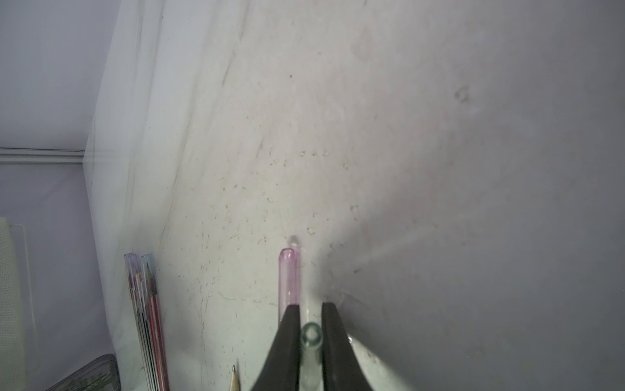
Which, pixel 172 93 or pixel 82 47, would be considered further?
pixel 82 47

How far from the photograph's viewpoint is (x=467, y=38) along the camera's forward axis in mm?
61

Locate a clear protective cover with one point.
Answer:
(311, 334)

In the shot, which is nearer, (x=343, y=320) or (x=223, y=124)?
(x=343, y=320)

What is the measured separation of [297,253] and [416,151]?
69 mm

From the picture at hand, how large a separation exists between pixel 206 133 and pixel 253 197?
6.4 cm

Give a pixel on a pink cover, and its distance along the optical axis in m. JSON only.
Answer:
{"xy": [287, 277], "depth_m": 0.105}

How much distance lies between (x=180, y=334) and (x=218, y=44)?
0.251 metres

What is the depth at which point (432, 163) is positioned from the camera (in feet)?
0.226

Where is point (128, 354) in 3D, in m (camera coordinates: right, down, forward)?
(-0.344, 0.291, 0.419)

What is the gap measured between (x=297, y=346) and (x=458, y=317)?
2.05 inches

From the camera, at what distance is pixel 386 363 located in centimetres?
8.4

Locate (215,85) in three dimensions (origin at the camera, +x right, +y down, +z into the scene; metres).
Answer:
(-0.061, -0.065, 0.145)

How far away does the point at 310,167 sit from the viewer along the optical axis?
100 millimetres

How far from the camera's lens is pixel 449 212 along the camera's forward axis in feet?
0.221

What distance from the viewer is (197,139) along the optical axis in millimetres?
166

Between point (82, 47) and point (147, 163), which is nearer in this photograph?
point (147, 163)

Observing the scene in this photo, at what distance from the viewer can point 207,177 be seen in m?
0.162

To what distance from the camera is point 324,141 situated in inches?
3.70
